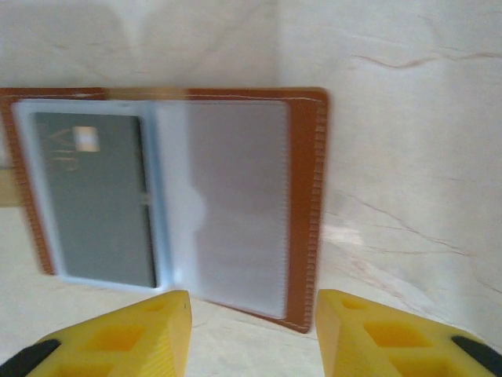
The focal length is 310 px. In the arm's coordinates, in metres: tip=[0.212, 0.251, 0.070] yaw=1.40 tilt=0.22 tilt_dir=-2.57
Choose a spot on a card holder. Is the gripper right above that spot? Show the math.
Card holder: at (209, 214)
Spot straight below the gripper: (269, 227)
Error right in the image ≈ -0.028 m
Error up in the image ≈ 0.007 m
Image right, in the arm's axes = (cos(yaw), sin(yaw)) = (cos(1.40), sin(1.40)) = (0.170, 0.985)
Image up, in the arm's axes = (-sin(yaw), cos(yaw)) = (-0.985, 0.170)
Move = error right × image right + error up × image up = -0.028 × (0.170, 0.985) + 0.007 × (-0.985, 0.170) = (-0.012, -0.026) m
New position = tip + move = (0.212, 0.251) + (-0.012, -0.026) = (0.200, 0.225) m
Distance to move = √((-0.012)² + (-0.026)²) = 0.029 m
Lined up (within 0.02 m)? 0.029 ≥ 0.02, so no
